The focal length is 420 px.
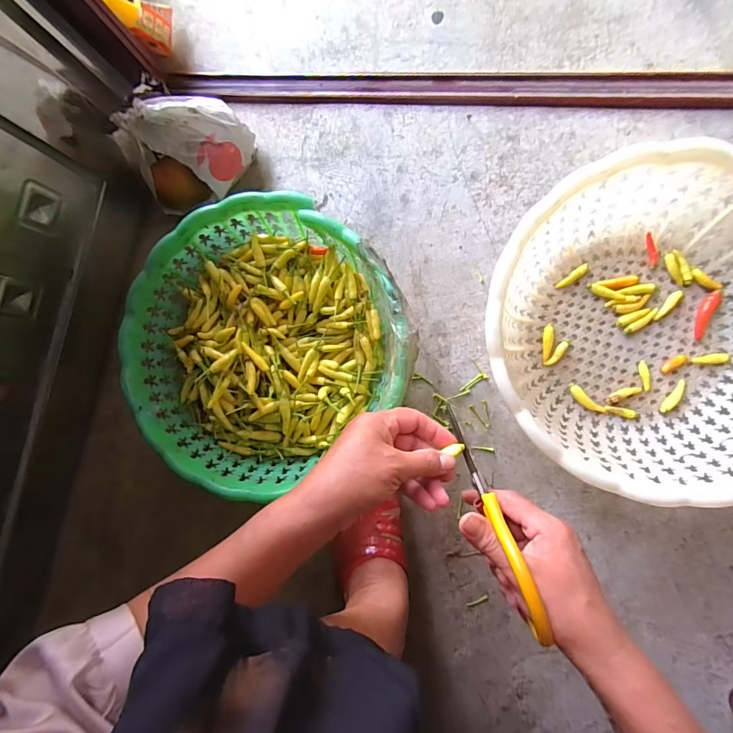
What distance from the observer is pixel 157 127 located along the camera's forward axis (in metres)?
0.522

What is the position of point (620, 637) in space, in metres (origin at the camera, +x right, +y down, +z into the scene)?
(0.172, 0.183, 0.283)

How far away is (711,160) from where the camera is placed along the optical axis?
0.410 m

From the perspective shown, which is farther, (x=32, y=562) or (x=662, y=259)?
(x=32, y=562)

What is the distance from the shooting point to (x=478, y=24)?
0.554 meters

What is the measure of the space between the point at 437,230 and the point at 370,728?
50.4 cm

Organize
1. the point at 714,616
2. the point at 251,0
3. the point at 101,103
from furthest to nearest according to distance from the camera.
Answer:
the point at 251,0
the point at 101,103
the point at 714,616

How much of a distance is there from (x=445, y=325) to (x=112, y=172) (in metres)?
0.507

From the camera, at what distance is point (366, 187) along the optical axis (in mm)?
566

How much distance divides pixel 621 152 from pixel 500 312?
19.1cm

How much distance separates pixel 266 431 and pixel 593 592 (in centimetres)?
37.3

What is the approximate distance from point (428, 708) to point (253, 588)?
0.387 metres

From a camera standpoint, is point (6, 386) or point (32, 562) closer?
point (6, 386)

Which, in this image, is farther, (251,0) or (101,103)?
(251,0)

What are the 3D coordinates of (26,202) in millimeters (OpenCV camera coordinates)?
(-383, -184, 473)

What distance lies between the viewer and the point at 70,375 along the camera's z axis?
58.4cm

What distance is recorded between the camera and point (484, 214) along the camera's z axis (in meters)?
0.540

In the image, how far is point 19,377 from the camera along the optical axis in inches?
20.25

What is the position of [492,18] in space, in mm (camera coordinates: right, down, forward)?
(166, -458, 551)

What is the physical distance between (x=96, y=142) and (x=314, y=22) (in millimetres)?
348

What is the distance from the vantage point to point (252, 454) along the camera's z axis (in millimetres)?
530

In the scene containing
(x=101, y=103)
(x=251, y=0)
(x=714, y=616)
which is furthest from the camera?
(x=251, y=0)

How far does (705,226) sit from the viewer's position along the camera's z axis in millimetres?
470
